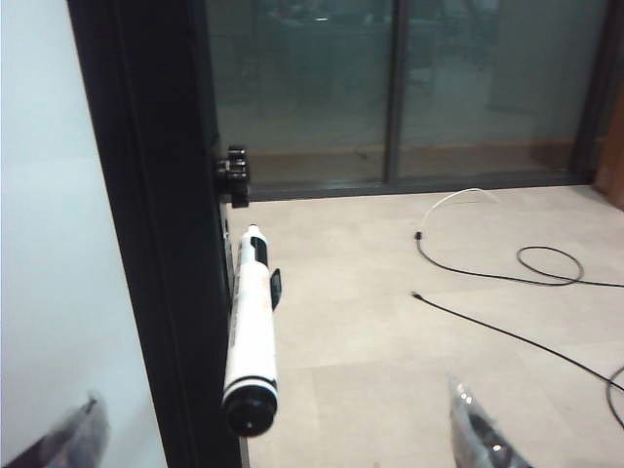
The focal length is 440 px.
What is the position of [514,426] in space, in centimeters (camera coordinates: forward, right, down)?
(109.1, 48.2, 47.5)

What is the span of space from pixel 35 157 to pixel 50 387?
0.330 ft

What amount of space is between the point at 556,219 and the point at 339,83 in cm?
120.6

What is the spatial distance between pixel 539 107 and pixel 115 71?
238.9 centimetres

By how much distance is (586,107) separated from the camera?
2.17 meters

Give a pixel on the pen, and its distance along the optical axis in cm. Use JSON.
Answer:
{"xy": [251, 323], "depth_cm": 15.3}

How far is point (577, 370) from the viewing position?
125.6 cm

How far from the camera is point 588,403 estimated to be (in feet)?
3.79

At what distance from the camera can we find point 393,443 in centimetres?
104.8

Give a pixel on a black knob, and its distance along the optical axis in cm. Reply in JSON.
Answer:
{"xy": [235, 175], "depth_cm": 15.2}

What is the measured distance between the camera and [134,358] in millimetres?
183

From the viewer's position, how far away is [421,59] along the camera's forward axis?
2.01 metres

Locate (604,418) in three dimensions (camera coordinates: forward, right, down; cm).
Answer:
(110.9, 71.9, 46.6)

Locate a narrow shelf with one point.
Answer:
(242, 456)

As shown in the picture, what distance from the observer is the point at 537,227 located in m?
2.04

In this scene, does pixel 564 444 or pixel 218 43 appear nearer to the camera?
pixel 564 444

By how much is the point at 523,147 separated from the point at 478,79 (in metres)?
0.45

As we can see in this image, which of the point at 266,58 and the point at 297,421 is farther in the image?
the point at 266,58

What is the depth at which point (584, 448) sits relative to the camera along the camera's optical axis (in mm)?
1037
